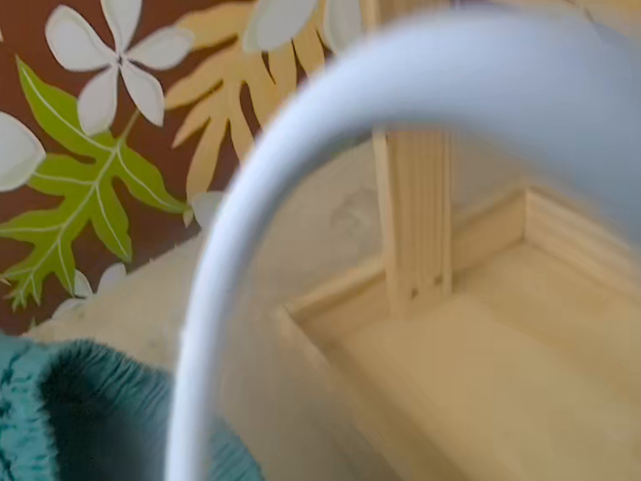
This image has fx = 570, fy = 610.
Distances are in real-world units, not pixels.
Q1. Report the point-to-point distance between the spot at pixel 362,286 and the spot at pixel 476,126. Round it.
A1. Approx. 41 cm.

Q2. Report the point-to-point distance between the spot at pixel 423,237 and the spot at pixel 610,95. Round it.
A2. Approx. 40 cm.

Q3. Report the point-to-point distance between the spot at pixel 57,218 and the spot at pixel 369,324. Round it.
A3. Approx. 36 cm.

Q4. Which one is more distant from the lens: the spot at pixel 362,286 or the spot at pixel 476,126?
A4. The spot at pixel 362,286.

Q5. From the camera's point of view, is the spot at pixel 610,95 or the spot at pixel 369,324 farther away?
A5. The spot at pixel 369,324.

Q6. Of the spot at pixel 57,218 and the spot at pixel 423,237, which sits deeper in the scene?
A6. The spot at pixel 57,218.

